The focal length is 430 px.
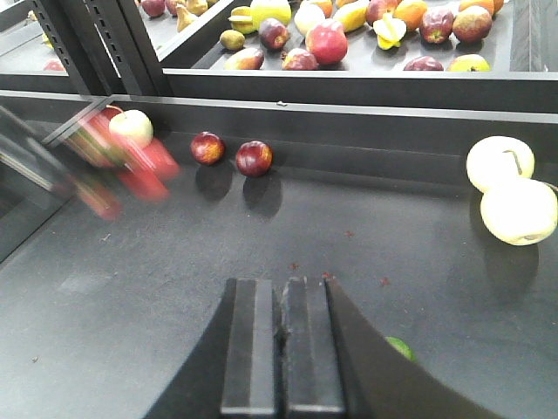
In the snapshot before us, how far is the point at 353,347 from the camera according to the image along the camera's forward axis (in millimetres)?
83

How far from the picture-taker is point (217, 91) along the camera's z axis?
961 millimetres

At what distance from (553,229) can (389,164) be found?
26.6 centimetres

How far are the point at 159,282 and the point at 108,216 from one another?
206 millimetres

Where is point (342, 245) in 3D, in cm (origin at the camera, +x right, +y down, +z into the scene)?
(9.0, 7.3, 60.6)

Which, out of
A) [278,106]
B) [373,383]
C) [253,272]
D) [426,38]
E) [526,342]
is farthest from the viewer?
[426,38]

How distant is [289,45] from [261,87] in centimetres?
29.9

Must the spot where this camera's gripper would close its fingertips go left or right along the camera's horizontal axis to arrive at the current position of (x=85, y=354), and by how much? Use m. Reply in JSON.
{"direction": "left", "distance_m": 0.244}

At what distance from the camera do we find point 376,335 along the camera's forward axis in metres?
0.089

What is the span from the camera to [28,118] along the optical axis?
3.695ft

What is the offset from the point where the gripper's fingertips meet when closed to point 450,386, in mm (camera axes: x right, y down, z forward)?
(173, 164, 317)

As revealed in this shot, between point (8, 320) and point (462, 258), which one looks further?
point (8, 320)

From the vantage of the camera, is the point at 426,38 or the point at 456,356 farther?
the point at 426,38

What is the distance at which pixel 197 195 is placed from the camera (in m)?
0.756

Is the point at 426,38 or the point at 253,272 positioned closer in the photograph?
the point at 253,272

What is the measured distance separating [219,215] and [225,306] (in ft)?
2.001

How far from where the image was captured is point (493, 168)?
57.6 centimetres

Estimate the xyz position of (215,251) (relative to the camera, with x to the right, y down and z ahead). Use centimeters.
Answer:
(-9.4, 8.7, 64.2)

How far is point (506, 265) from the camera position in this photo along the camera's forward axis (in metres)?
0.532

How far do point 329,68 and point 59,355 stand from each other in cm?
78.5

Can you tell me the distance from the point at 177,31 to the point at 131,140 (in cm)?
70.8

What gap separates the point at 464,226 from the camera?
59.1 centimetres

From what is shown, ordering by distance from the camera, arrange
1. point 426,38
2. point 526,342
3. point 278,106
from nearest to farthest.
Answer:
point 526,342 < point 278,106 < point 426,38

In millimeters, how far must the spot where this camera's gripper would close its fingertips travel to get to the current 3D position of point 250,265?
496

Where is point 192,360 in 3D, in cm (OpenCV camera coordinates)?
(-1.7, 3.3, 8.5)

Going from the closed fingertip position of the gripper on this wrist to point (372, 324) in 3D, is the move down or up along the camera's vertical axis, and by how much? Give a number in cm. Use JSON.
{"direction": "down", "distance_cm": 12.3}

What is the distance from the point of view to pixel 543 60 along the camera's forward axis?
81.6 cm
